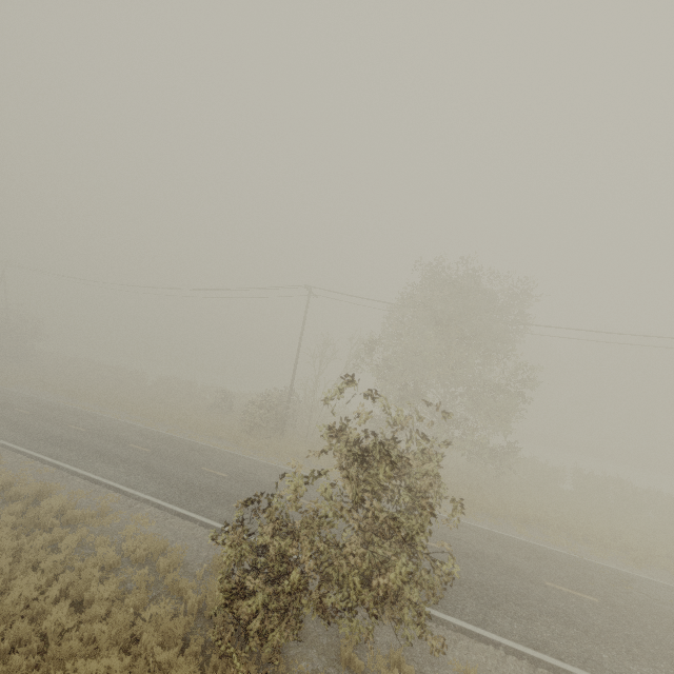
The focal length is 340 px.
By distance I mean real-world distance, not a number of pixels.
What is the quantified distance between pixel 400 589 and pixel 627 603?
31.1 ft

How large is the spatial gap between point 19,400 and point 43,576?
21.8m

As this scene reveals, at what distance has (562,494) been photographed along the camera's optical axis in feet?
74.5

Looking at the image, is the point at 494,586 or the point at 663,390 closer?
the point at 494,586

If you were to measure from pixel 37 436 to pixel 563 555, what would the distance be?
84.1 feet

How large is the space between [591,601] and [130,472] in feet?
59.6

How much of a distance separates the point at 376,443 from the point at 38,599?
9.14 meters

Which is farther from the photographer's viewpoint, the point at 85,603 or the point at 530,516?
the point at 530,516

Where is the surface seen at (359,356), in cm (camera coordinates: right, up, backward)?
(154, -132, -2289)

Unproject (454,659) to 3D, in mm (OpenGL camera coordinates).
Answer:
(2798, -7692, -8031)

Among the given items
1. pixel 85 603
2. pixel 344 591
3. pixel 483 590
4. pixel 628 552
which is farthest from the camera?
pixel 628 552

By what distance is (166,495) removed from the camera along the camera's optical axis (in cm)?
1358

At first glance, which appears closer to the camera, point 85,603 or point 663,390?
point 85,603

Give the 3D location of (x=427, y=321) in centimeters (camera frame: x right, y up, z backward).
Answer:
(582, 99, -2178)

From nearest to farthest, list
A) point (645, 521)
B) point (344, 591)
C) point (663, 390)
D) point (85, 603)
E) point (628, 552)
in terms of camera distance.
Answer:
point (344, 591) → point (85, 603) → point (628, 552) → point (645, 521) → point (663, 390)

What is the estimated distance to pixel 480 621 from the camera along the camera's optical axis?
30.4ft

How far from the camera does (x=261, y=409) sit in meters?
25.8

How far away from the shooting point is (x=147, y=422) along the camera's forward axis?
24.5 metres
